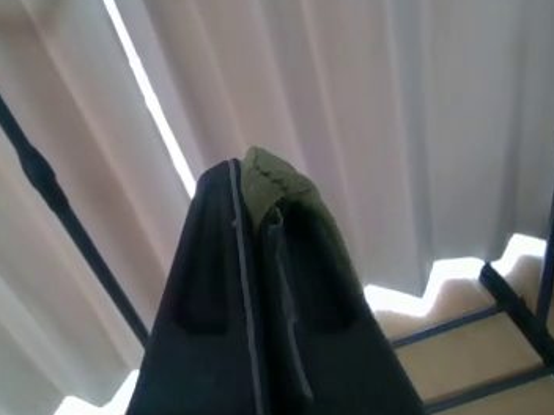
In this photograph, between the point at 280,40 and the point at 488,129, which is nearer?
the point at 280,40

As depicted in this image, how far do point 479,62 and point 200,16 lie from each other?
50.8cm

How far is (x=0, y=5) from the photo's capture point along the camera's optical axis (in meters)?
0.670

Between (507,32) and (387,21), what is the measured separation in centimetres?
25.4

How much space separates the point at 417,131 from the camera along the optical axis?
1.024m

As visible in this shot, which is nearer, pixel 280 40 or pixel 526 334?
pixel 280 40

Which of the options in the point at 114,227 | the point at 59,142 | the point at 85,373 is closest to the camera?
the point at 59,142

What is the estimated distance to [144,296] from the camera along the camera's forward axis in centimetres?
109.6

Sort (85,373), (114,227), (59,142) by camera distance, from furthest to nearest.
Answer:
(85,373)
(114,227)
(59,142)

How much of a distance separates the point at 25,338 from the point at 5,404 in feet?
0.786

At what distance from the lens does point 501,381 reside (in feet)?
3.781

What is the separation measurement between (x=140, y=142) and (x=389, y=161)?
1.561 ft

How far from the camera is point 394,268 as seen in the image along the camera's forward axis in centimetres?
125.9

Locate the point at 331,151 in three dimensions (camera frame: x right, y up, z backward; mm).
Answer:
(98, 108, -1019)

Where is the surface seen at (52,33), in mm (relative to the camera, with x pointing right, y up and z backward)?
(-333, 258, -725)

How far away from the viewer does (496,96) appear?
3.379 feet

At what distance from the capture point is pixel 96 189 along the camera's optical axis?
90.8 cm

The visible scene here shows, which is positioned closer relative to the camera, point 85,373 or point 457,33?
point 457,33

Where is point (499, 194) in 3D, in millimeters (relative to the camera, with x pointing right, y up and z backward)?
(480, 30, -1215)

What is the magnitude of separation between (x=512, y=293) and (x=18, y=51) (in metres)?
1.152

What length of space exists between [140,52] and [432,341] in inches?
36.28

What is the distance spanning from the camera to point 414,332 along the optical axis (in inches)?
50.08

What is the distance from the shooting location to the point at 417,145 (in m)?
1.046
